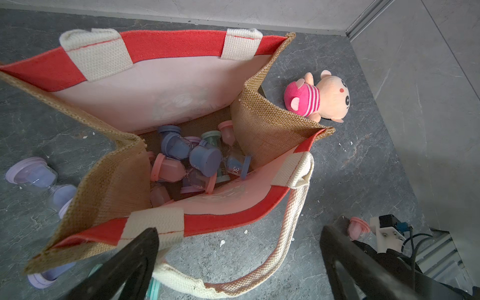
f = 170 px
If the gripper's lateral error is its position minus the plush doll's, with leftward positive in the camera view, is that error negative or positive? positive
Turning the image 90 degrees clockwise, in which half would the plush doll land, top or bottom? bottom
